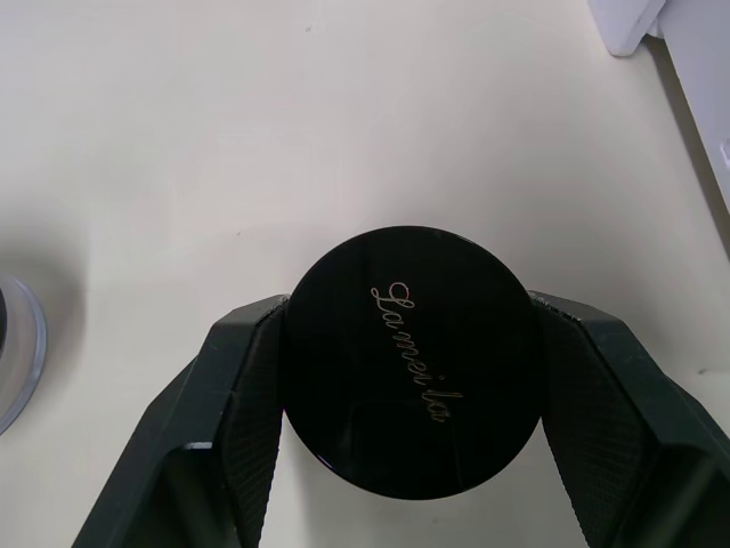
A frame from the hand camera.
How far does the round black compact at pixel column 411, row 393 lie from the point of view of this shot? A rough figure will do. 8 centimetres
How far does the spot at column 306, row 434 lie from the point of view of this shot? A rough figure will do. 8 centimetres
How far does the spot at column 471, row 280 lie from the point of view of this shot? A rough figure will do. 8 centimetres
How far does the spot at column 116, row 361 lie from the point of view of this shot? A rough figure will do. 12 centimetres
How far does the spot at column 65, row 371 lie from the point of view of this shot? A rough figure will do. 11 centimetres
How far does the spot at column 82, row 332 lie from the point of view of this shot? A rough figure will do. 12 centimetres
